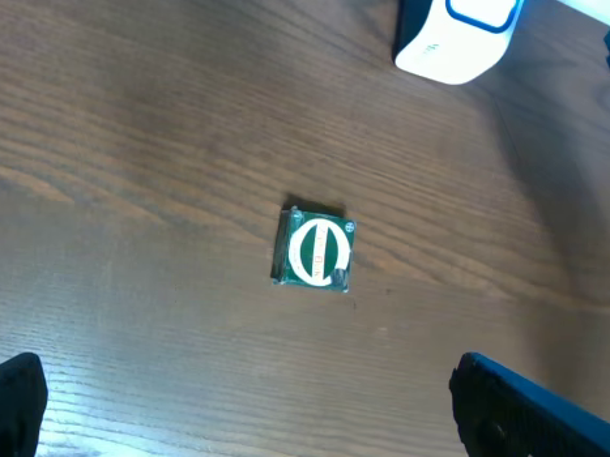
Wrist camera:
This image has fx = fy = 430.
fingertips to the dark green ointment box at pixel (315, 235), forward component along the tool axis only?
approximately 9.8 inches
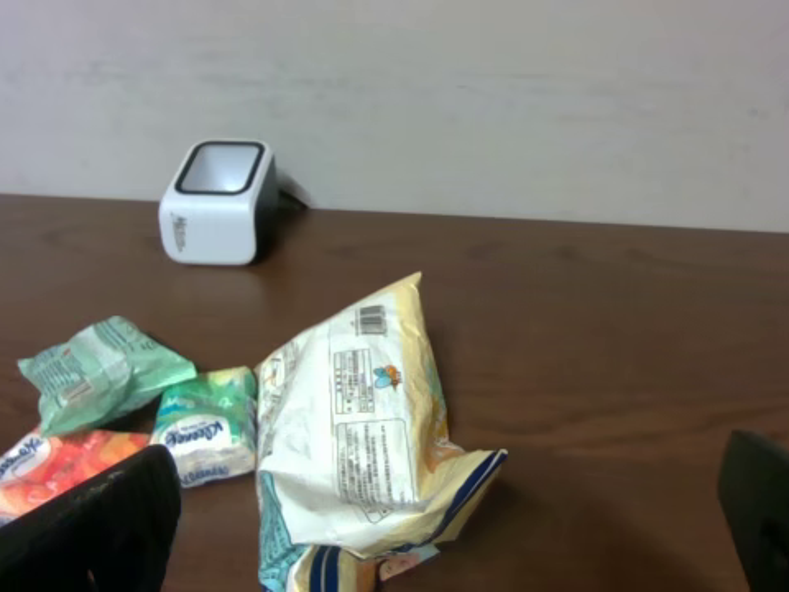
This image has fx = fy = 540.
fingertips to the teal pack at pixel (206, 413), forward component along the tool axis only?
approximately 6.3 inches
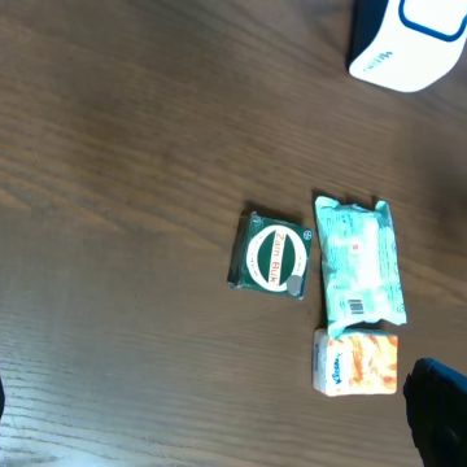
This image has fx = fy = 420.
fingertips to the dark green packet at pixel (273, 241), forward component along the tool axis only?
approximately 9.8 inches
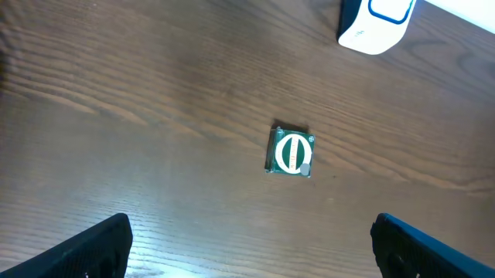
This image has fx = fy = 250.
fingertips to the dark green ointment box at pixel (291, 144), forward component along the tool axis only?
approximately 9.8 inches
